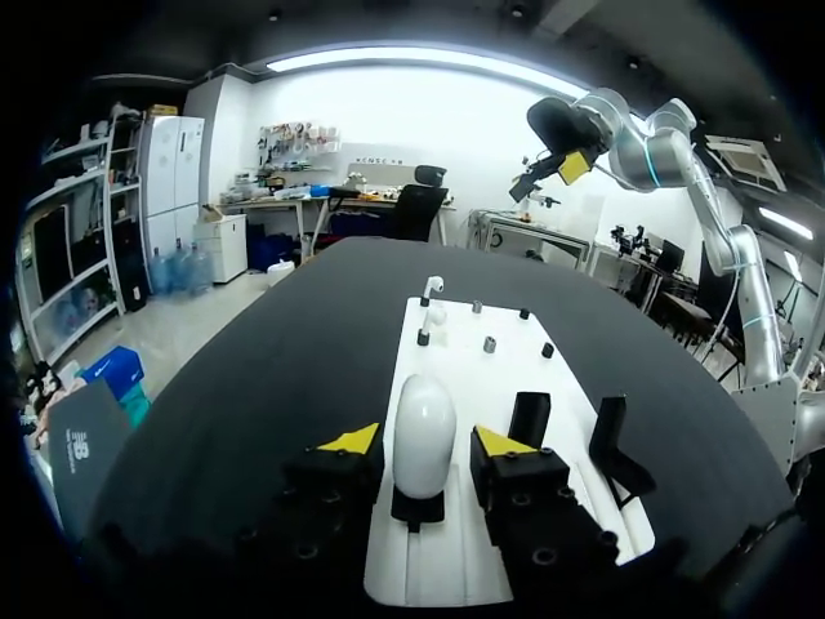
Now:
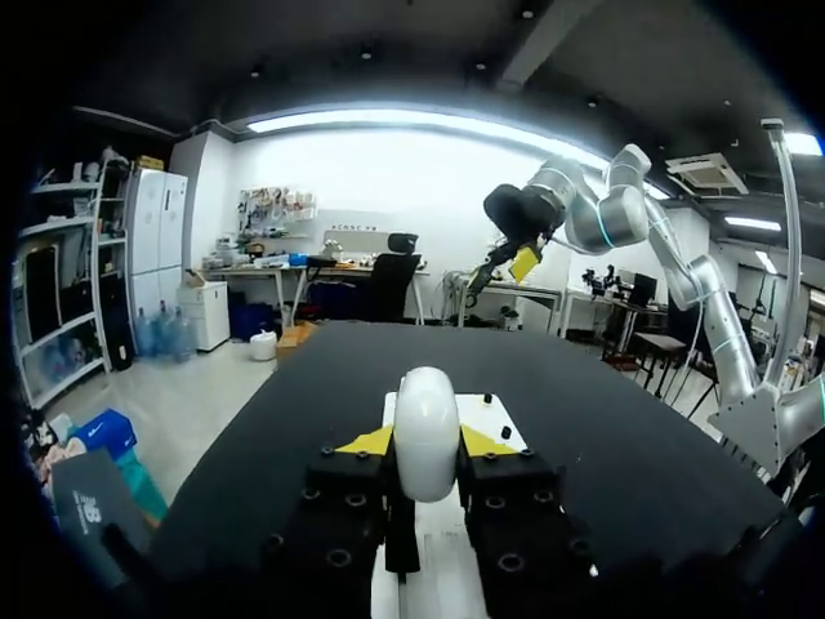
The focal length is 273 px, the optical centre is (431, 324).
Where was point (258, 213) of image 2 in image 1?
[279, 148]
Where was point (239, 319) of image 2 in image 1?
[257, 250]
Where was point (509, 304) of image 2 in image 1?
[535, 249]
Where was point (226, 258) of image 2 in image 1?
[245, 192]
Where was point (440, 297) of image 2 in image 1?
[465, 233]
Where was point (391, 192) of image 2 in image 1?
[419, 127]
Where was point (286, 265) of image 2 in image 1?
[308, 195]
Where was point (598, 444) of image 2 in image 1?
[637, 383]
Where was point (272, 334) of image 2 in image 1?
[290, 263]
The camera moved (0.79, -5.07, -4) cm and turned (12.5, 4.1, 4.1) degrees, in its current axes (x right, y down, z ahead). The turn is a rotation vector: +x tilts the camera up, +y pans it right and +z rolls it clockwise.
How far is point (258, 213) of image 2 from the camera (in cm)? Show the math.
Match in image 1: (279, 148)
Lens distortion: too large to triangulate
Depth by eye ≈ 274.4 cm
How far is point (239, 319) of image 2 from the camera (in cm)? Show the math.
Match in image 1: (257, 250)
Lens distortion: too large to triangulate
Depth by eye ≈ 232.7 cm
